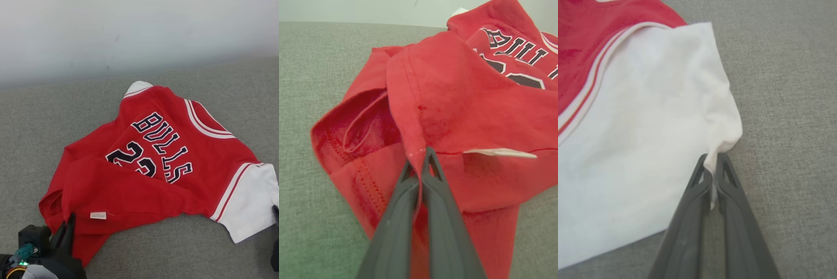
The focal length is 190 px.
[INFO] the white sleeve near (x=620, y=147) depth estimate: 4.4 inches.
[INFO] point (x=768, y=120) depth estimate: 4.6 inches.
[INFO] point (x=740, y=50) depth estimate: 6.1 inches.
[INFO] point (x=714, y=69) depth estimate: 4.6 inches.
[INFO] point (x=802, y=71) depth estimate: 5.3 inches.
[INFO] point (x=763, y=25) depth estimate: 6.8 inches.
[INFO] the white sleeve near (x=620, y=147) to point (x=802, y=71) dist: 5.3 inches.
